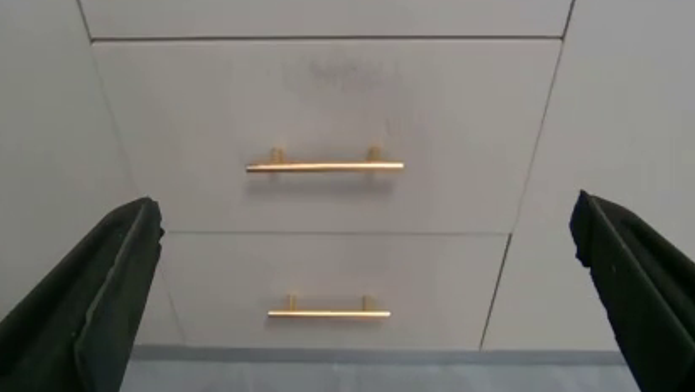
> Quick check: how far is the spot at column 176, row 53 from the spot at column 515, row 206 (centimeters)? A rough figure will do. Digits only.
39
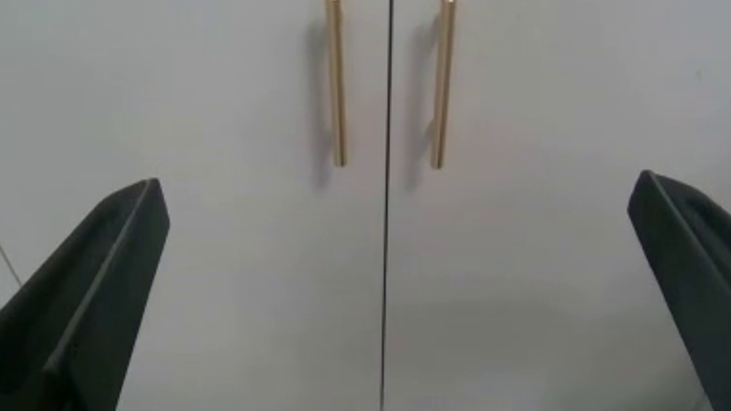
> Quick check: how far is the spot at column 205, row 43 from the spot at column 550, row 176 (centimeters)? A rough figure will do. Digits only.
31
